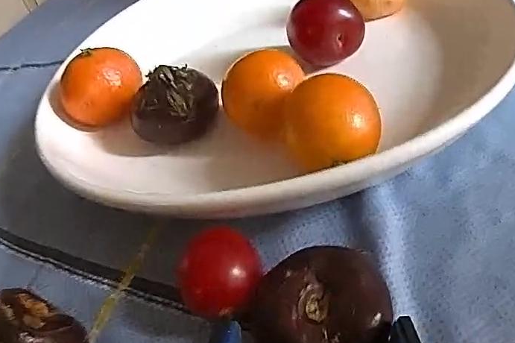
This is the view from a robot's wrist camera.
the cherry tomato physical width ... 25 millimetres
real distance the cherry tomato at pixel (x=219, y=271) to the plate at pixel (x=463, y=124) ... 90 millimetres
